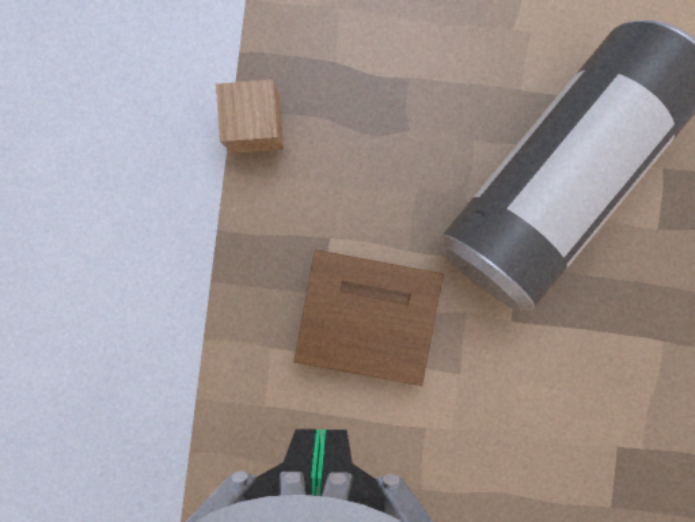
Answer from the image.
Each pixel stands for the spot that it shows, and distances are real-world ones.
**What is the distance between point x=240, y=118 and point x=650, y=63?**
~0.179 metres

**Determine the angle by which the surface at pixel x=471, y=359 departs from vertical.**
~90 degrees

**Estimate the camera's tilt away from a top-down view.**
~1 degree

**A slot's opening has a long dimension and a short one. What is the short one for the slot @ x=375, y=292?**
~0.006 metres

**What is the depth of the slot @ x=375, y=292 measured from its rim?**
~0.003 metres

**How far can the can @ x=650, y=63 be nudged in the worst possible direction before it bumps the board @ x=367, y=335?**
~0.008 metres

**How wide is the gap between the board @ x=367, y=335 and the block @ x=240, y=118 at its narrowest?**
~0.054 metres

